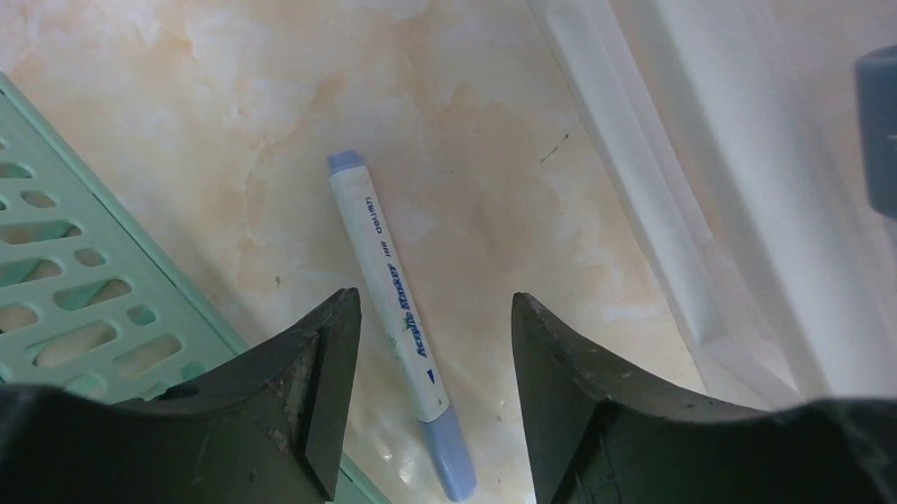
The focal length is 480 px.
right shift needed to reach the blue-capped highlighter at (349, 177)? Format: JSON -> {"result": false}
How much farther forward along the approach axis is the blue-capped highlighter at (349, 177) than the fingertips in cm? Format: JSON -> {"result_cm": 3.5}
